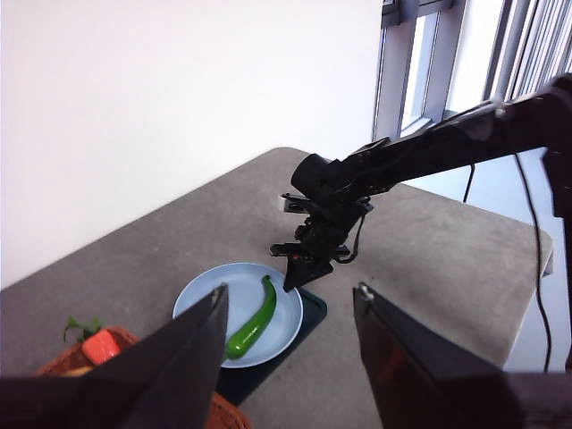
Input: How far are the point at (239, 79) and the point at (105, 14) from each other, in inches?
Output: 15.1 in
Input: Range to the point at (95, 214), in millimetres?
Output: 859 mm
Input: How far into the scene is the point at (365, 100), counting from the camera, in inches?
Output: 65.4 in
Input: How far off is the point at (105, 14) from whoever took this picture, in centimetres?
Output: 72.8 cm
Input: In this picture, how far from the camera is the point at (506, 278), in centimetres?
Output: 78.3 cm
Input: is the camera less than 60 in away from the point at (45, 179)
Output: yes
